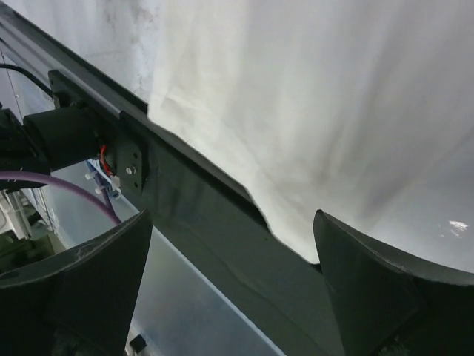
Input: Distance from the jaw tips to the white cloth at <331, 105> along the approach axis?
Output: ~2 in
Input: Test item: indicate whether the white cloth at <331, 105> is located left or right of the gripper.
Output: right
